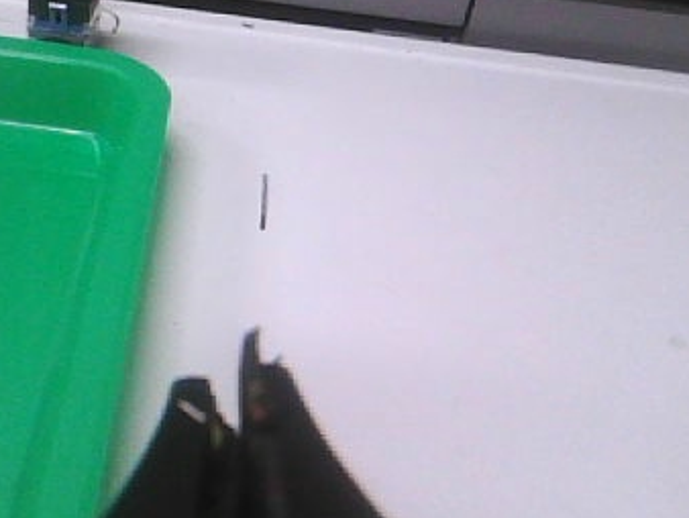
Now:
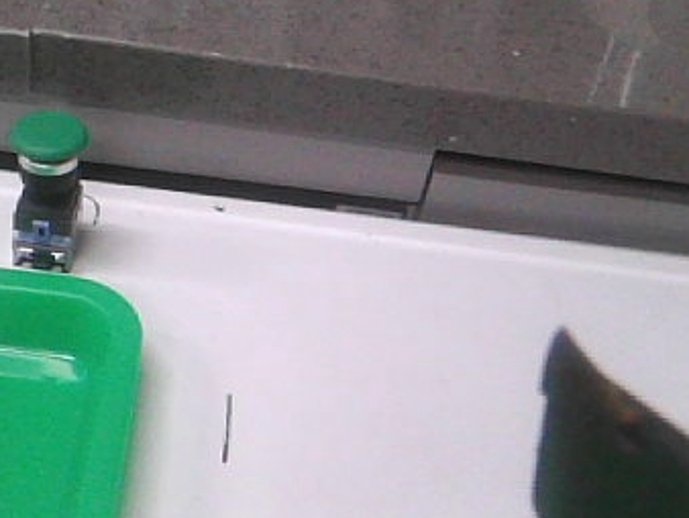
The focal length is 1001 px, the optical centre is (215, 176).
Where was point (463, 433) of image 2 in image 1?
[523, 215]
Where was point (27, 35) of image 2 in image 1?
out of view
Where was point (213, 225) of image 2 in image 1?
[242, 38]
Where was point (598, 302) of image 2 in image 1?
[661, 113]
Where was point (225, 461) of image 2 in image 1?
[263, 229]
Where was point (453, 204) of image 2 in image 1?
[500, 27]
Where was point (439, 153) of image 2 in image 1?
out of view
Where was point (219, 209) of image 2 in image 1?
[247, 26]
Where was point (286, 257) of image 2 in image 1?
[322, 66]
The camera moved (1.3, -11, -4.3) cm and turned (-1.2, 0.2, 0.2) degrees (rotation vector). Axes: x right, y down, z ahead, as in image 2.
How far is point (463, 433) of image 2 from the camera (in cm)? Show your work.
In image 1: (523, 215)
Lens distortion: small
Without the rotation = (523, 215) rotated by (1.2, -0.2, -0.2) degrees = (519, 193)
Shift in y = 193 − 433 = -240 px
Pixels from centre = 193 − 176 = 17 px
Depth = (focal length × move down − pixels from centre × move ahead) ÷ shift = (1001 × (-11) − 17 × (-4.3)) ÷ (-240) = (-11011 − (-73.1)) ÷ (-240) = -10937.9 ÷ (-240) = 45.6 cm
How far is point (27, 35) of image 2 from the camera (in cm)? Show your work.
In image 1: out of view, so can't triangulate
Depth ≈ 52.1 cm
